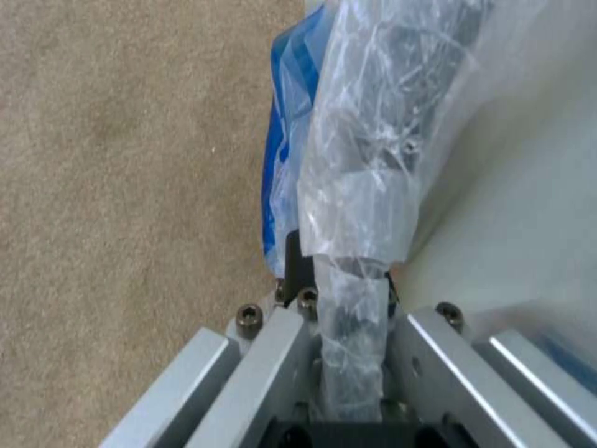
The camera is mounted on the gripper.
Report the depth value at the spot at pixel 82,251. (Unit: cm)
37.7 centimetres
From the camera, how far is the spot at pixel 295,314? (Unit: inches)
3.6 inches
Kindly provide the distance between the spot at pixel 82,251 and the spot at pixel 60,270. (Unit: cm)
3.0 centimetres
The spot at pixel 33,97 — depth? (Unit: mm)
394 millimetres
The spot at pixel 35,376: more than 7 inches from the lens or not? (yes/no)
yes
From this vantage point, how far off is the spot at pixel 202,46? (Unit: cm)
44.5 centimetres
